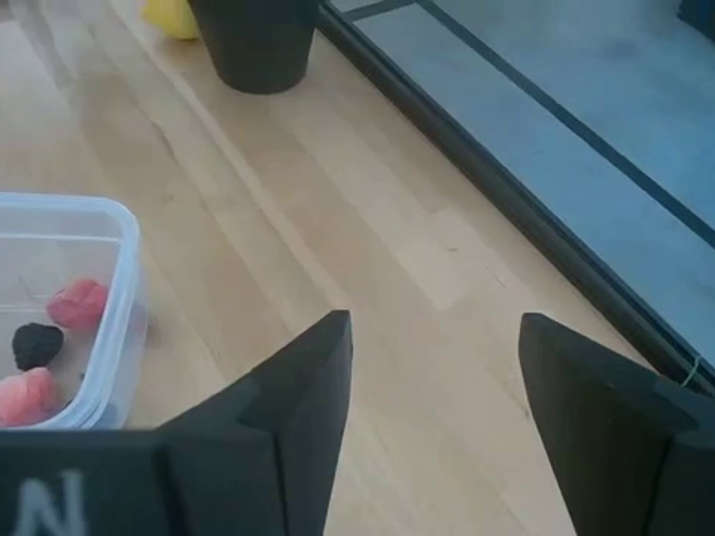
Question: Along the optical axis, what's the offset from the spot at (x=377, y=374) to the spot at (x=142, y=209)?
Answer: 5.1 centimeters

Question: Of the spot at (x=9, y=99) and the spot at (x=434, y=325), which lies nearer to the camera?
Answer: the spot at (x=434, y=325)

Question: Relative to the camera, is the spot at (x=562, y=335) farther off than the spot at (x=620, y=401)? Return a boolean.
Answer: true

